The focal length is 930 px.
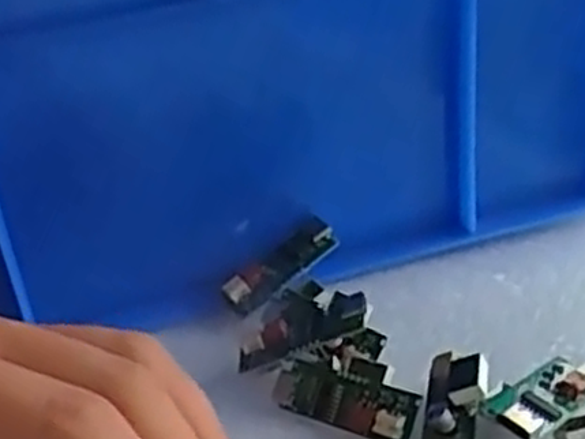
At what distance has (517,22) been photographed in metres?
0.320

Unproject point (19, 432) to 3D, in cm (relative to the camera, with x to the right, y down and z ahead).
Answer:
(-5.0, 3.9, 16.6)

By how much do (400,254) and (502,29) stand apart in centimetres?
8.4

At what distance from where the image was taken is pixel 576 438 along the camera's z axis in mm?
220

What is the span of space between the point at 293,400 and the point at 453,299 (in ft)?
0.233

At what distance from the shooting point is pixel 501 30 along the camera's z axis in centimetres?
32.3

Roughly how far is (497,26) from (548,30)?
0.020 metres

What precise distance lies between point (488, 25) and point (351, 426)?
0.499 ft

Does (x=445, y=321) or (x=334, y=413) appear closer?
(x=334, y=413)

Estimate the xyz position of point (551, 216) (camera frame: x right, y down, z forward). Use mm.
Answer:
(85, -1, 317)

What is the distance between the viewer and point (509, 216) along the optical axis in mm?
317

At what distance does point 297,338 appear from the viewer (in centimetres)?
25.8

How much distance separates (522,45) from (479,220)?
0.066 m

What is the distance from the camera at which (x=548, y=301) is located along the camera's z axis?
11.21 inches

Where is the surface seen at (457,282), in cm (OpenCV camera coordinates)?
(5.1, 2.0, 29.8)

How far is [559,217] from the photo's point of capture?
0.318 metres

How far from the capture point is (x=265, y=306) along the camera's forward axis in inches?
10.96

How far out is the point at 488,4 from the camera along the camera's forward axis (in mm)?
310
